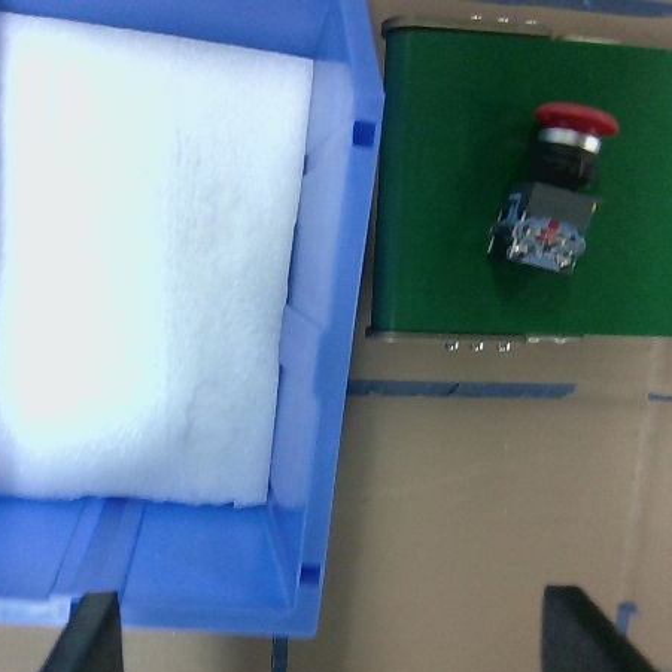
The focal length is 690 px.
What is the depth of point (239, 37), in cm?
34.8
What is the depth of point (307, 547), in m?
0.299
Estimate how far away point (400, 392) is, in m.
0.431
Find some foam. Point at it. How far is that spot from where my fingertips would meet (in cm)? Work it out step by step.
Where the fingertips would meet: pixel (325, 608), depth ≈ 16.0 cm
Foam: pixel (140, 155), depth ≈ 35.5 cm
Ahead = object depth − fingertip depth = 35.5 − 16.0 = 19.5 cm
Right of the fingertips ≈ -8.0 cm
Down from the fingertips ≈ -16.3 cm
Straight-line distance = √(ahead² + right² + down²) = √(19.5² + (-8.0)² + (-16.3)²) = 26.6 cm
